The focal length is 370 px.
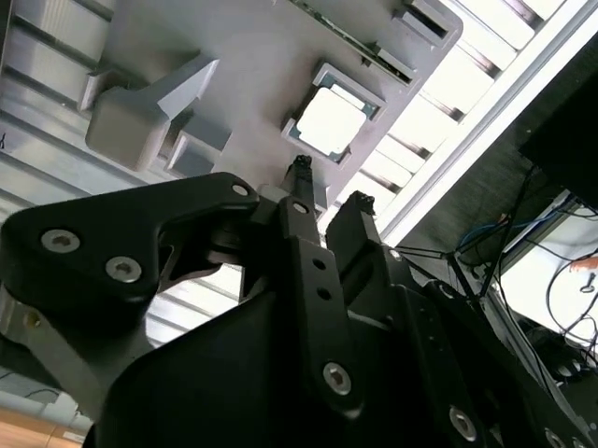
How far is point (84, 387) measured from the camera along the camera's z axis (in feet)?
0.203

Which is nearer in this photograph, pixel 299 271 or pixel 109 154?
pixel 299 271

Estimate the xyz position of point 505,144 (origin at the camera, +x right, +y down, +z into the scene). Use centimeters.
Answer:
(67.2, -25.3, 119.1)

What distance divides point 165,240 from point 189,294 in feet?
1.125

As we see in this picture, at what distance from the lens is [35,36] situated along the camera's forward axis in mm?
275

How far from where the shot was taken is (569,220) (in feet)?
3.838

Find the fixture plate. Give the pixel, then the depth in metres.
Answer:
(243, 55), 0.273 metres

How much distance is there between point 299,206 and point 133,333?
0.209 ft

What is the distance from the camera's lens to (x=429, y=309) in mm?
94

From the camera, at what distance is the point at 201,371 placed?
0.201 feet

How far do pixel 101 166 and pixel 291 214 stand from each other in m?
0.284

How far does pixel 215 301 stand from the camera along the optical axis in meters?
0.418

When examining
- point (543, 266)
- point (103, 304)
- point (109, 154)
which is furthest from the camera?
point (543, 266)

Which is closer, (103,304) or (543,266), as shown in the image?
(103,304)

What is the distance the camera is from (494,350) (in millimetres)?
97

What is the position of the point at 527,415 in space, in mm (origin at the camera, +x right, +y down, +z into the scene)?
(51, 43, 81)

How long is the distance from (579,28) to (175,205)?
1.052ft

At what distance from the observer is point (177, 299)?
416 millimetres

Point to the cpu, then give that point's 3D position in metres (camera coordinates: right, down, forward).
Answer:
(330, 121), at (0.025, -0.077, 0.283)
